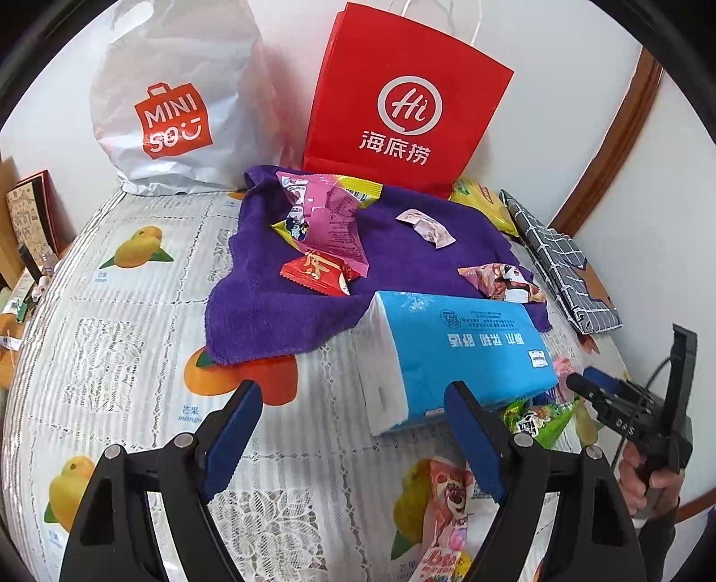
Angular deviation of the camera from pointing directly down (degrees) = 45 deg
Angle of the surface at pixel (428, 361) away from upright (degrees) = 84 deg
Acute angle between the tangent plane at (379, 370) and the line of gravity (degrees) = 4 deg
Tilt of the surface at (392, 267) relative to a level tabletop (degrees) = 1 deg
